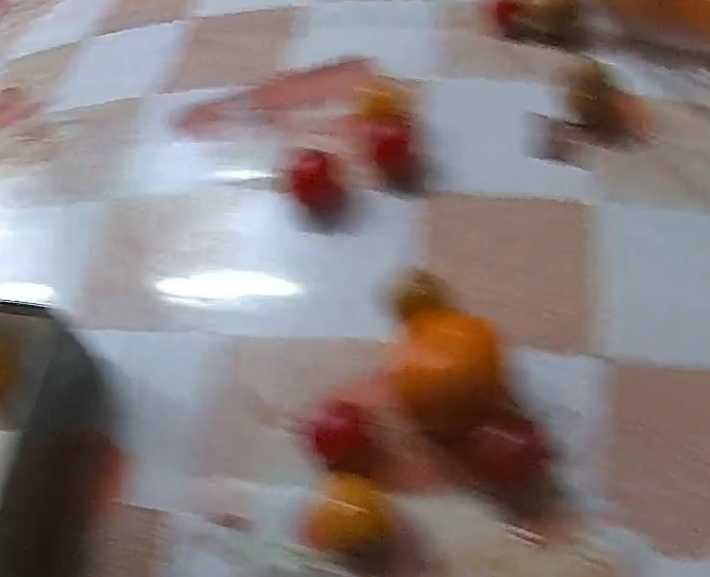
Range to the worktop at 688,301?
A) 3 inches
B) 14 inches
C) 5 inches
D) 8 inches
D
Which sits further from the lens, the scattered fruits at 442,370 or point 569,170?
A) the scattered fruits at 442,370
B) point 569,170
B
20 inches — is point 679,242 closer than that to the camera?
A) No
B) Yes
B
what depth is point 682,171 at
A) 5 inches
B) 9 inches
B
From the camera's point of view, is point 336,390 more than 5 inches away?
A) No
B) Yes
B
